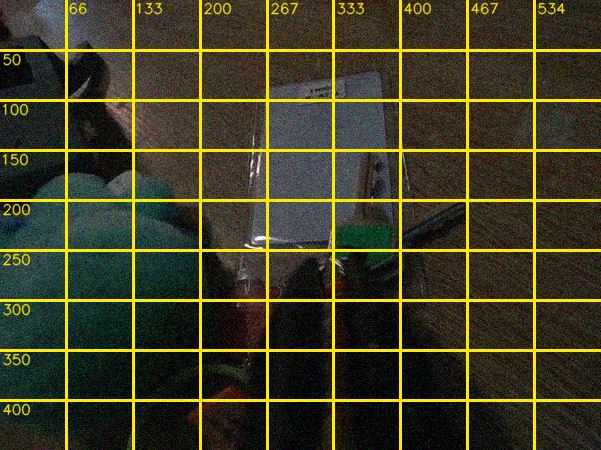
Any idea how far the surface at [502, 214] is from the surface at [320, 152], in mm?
72 millimeters or so.
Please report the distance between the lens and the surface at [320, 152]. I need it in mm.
It's about 157 millimeters away.
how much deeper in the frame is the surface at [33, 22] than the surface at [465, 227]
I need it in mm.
The surface at [33, 22] is 171 millimeters farther back.
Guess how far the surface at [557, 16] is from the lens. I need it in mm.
Looks like 162 millimeters.
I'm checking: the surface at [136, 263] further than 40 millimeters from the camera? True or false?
true
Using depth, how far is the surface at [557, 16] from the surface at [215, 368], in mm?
About 197 millimeters, straight-line.
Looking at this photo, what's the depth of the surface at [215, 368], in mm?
Maybe 117 millimeters.
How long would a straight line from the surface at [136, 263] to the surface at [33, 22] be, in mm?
Best guess: 307 millimeters.
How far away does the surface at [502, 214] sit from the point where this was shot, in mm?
126 millimeters, roughly.
